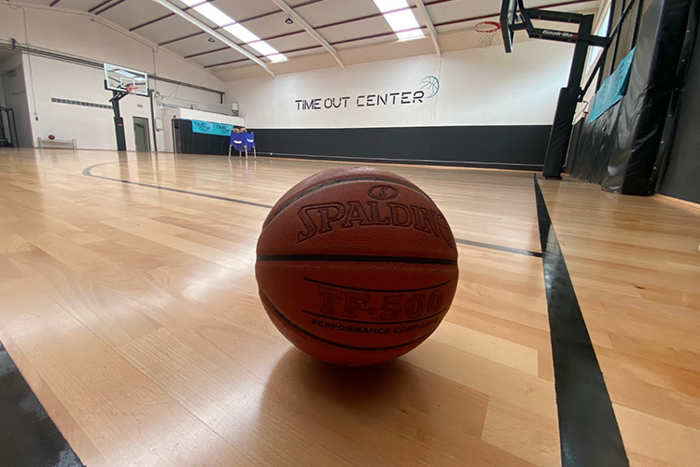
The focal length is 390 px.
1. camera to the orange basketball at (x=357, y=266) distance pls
I'd estimate 0.457 meters.
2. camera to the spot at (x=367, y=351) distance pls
I'd estimate 0.462 meters.
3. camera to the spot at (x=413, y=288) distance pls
I'd estimate 0.462 meters.
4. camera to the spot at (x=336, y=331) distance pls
I'd estimate 0.458 meters.
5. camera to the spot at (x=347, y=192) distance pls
I'd estimate 0.473 meters.
